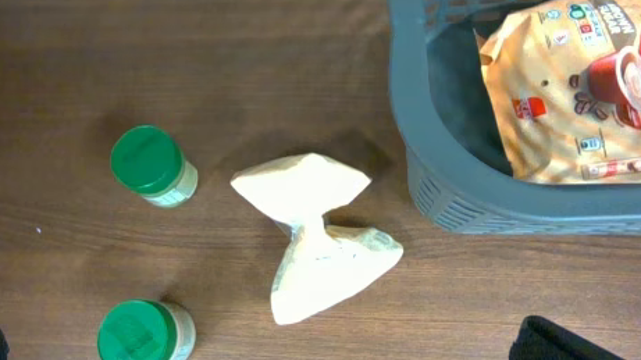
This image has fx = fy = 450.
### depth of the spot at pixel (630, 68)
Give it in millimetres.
Roughly 403 millimetres.

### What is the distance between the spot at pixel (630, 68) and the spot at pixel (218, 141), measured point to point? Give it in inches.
Roughly 16.0 inches.

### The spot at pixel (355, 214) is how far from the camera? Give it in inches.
Roughly 19.3 inches.

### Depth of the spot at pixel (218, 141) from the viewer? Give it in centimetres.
Roughly 52.6 centimetres.

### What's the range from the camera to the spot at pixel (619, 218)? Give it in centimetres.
Roughly 20.7 centimetres.

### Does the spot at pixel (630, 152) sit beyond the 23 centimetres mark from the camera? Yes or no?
Yes.

